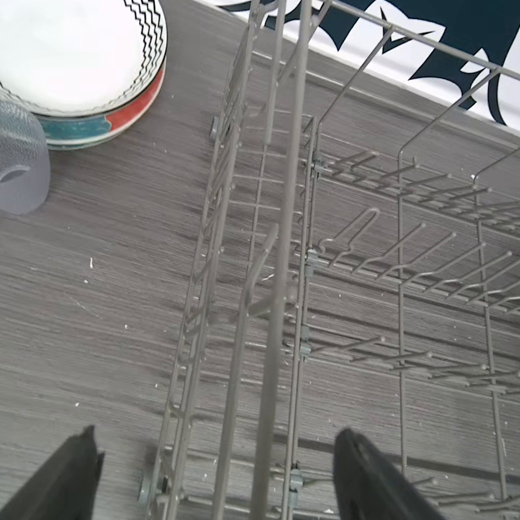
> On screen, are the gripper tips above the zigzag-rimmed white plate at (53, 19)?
No.
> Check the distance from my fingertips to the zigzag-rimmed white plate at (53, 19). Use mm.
The gap is 446 mm.
